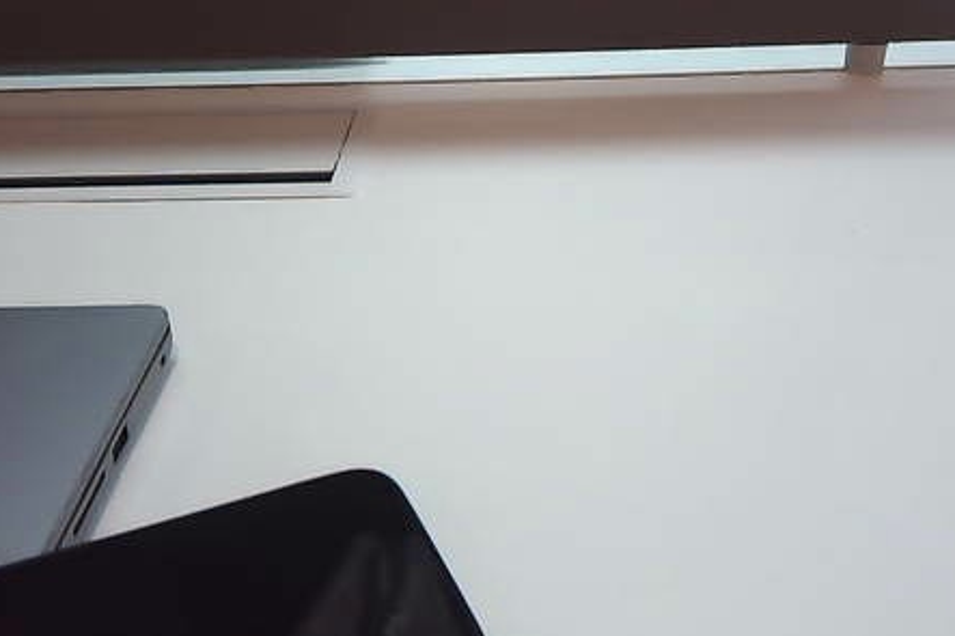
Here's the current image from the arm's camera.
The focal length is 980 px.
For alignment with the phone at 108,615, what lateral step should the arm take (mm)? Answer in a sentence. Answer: The lateral offset of the phone at 108,615 from the gripper fingertips is 90 mm left.
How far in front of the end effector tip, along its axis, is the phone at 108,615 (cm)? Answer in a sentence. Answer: The gripper's remaining advance to be level with the phone at 108,615 is 9.7 cm.
